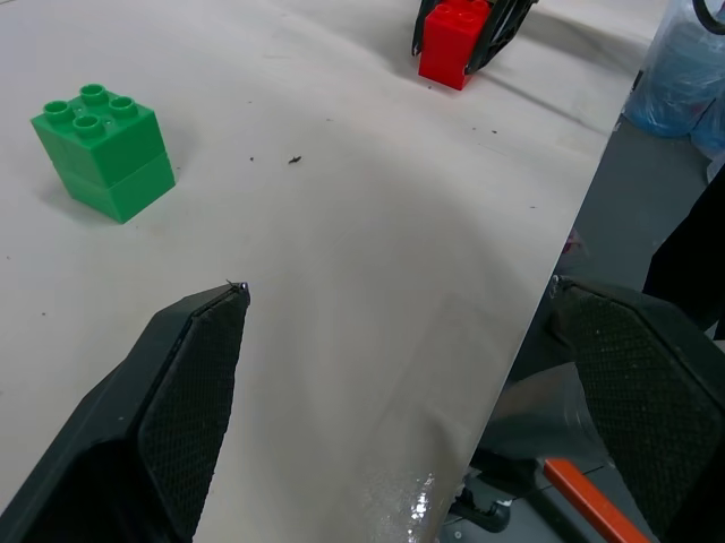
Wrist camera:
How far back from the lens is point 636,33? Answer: 37.0 centimeters
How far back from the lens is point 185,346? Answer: 7.0 centimeters
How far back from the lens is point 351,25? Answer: 32.4 centimeters
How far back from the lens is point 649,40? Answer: 36.4 centimeters
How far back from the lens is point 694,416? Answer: 6.0 centimeters
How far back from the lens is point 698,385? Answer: 6.1 centimeters
